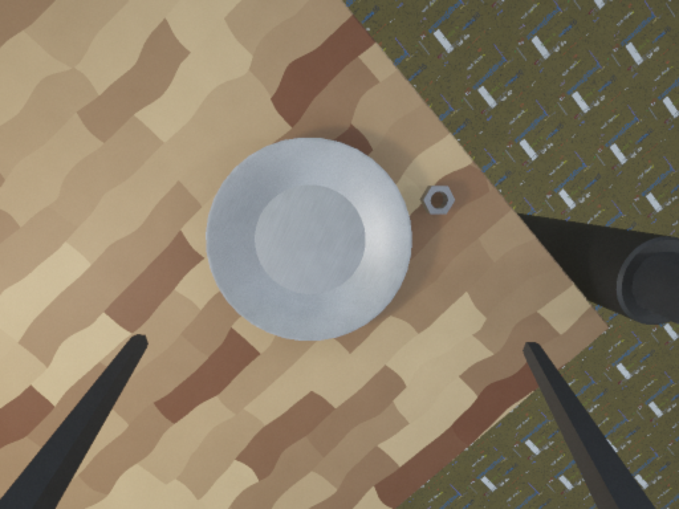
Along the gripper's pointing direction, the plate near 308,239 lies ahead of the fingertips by 23.8 centimeters.
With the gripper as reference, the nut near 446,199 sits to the right.
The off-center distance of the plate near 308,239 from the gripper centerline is 3.3 centimeters left.
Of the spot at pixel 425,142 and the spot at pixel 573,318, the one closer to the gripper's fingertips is the spot at pixel 425,142.
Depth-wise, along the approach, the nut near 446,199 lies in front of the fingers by 25.8 centimeters.
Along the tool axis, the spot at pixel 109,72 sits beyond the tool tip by 28.3 centimeters.
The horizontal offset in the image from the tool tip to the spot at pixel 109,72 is 20.1 centimeters left.
